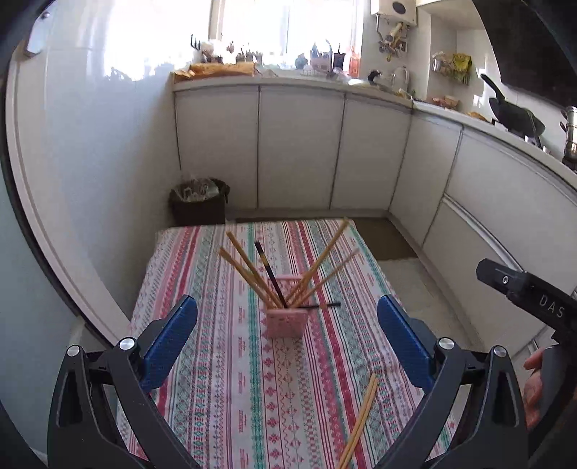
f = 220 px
the pink slotted holder at 287,321 depth from viewpoint - 0.347 meters
camera depth of the striped tablecloth at 231,379 - 0.308 meters
the spot at 365,420 depth beyond the spot at 181,323 - 0.161 meters
distance from camera to the dark waste bin at 198,206 - 0.840 meters
the spot at 136,157/the spot at 239,354 farther from lens - The spot at 136,157
range to the spot at 325,188 - 1.170 meters
3D dist the spot at 281,146 to the pink slotted holder at 287,321 - 0.867 meters
